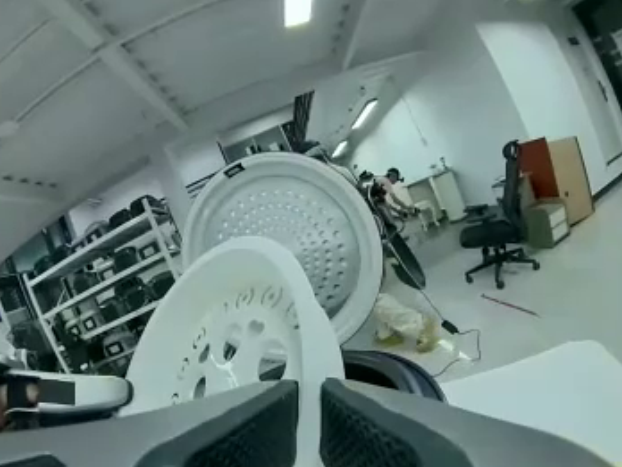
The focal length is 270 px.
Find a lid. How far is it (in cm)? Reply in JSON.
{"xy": [299, 217], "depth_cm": 33.3}
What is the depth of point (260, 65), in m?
2.601
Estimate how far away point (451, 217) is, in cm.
365.0
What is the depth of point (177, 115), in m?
2.559
